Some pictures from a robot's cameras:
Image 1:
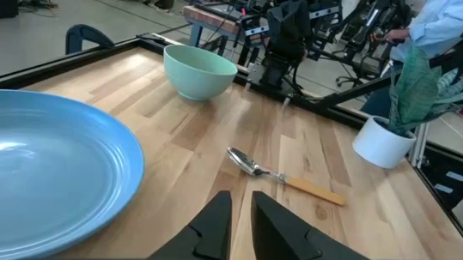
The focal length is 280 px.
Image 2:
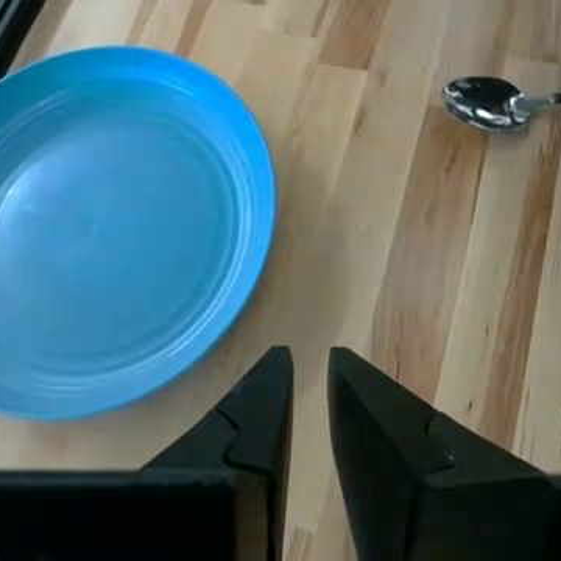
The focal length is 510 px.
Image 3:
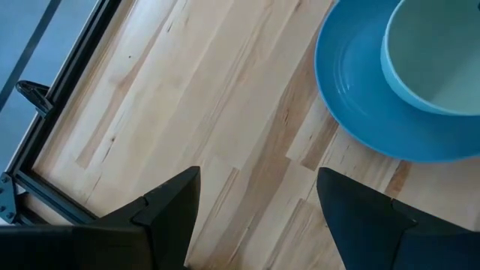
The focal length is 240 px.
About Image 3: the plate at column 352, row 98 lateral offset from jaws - Right by 134 mm
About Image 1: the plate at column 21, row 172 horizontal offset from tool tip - Left by 218 mm
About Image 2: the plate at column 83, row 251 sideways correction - Left by 135 mm
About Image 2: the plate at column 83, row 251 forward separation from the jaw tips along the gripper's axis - 221 mm
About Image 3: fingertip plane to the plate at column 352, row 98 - 220 mm
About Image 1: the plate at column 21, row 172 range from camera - 287 mm
